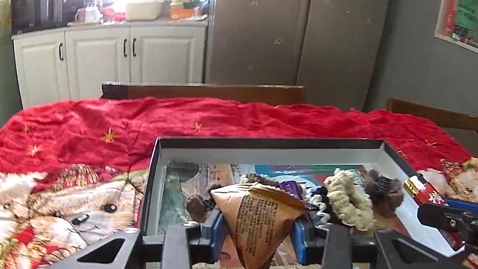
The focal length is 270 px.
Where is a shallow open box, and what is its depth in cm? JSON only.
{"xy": [271, 144], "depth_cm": 34.1}
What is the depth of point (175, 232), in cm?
9.8
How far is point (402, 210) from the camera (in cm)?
30.1
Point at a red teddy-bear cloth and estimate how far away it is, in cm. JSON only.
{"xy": [77, 141], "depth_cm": 32.6}
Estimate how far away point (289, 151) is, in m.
0.348
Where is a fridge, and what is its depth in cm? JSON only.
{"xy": [297, 5], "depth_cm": 117.2}
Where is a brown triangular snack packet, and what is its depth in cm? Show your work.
Position in the image: (256, 225)
Endpoints: (231, 239), (305, 207)
Span in the image = √((305 − 231)² + (239 − 207)²) = 81 px
Real span ≈ 4.2 cm
Distance = focal length × real span / span in the image = 270 × 4.2 / 81 = 14.0 cm
